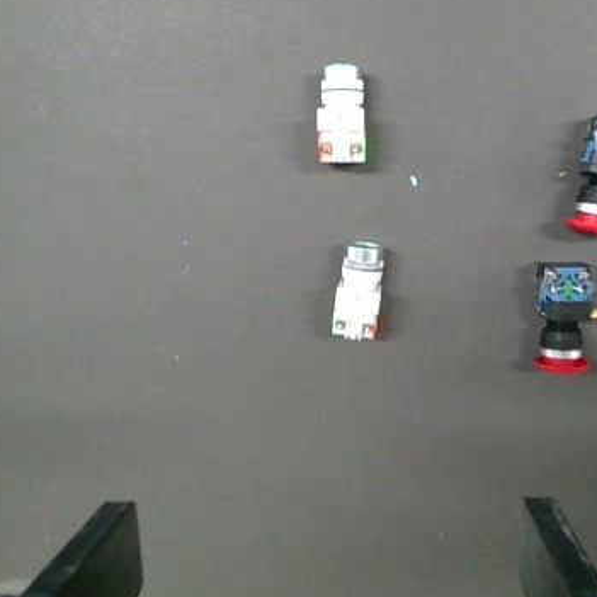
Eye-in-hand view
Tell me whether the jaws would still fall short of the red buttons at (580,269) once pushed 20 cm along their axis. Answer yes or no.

Yes.

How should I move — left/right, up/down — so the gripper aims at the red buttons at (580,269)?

14.8 cm right, then 5.5 cm up.

